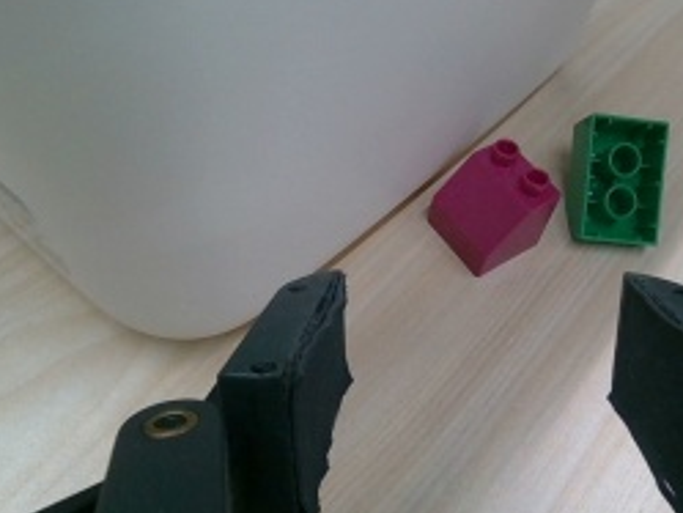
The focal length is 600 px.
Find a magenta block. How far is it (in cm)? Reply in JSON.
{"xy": [495, 207], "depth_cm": 20.8}
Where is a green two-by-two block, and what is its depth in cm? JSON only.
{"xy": [621, 179], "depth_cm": 23.3}
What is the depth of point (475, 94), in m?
0.216
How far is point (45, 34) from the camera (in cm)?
9.2
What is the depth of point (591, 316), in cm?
21.8
